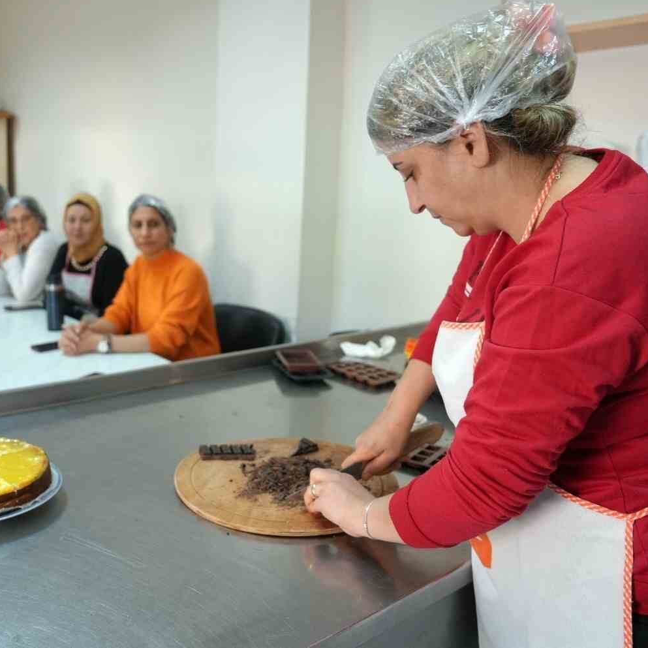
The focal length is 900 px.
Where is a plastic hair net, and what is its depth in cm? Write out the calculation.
Location: (472, 76)
Edges: (365, 124), (566, 32)
Size in pixels = sqrt((566 - 365)^2 + (124 - 32)^2) = 221 px
Real size: about 27.6 cm
Depth = focal length * real size / size in pixels = 900 * 27.6 / 221 = 112.4 cm
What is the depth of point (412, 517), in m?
1.13
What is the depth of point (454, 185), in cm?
114.0
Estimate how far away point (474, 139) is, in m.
1.11
